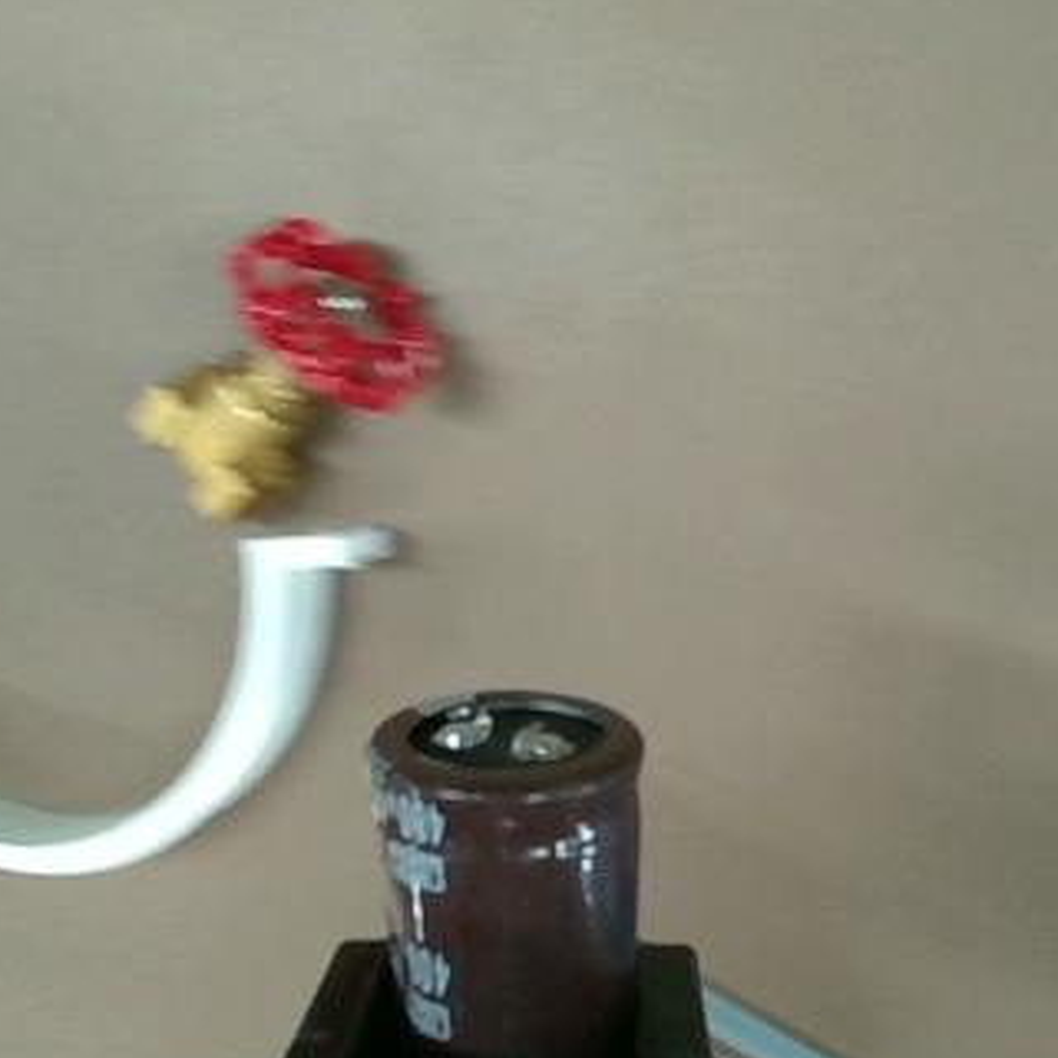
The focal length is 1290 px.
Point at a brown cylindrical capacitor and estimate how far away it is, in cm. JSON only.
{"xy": [507, 976], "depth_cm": 13.0}
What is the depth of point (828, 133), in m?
0.290
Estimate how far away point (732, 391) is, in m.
0.305
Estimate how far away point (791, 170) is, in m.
0.293
